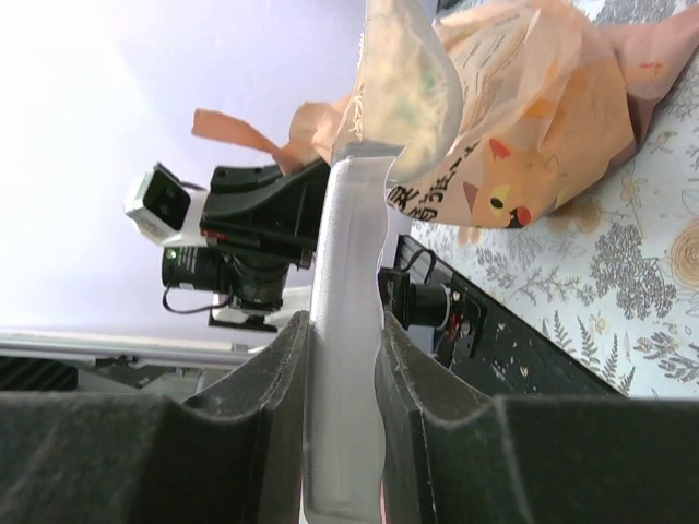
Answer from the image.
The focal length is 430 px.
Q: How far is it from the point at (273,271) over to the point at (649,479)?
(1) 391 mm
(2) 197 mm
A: 1
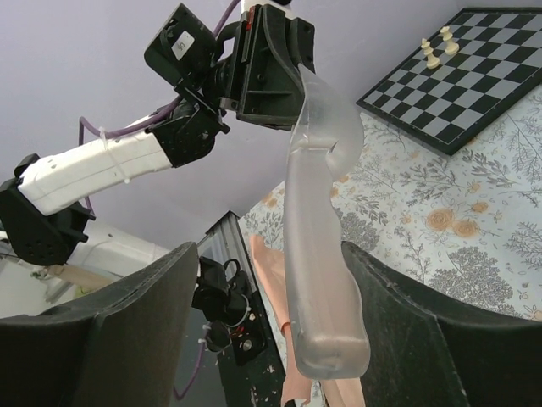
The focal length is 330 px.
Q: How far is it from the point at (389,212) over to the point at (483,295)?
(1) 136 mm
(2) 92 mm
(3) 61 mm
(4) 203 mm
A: 4
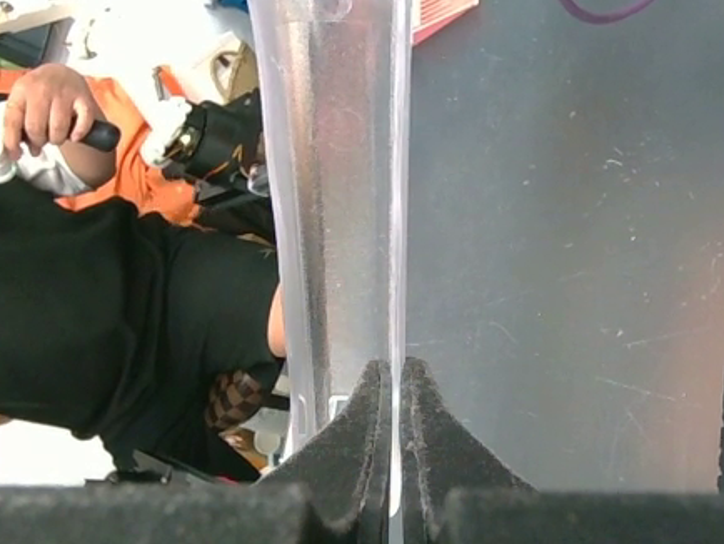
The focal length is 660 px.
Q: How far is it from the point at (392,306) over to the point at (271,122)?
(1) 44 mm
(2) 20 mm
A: 1
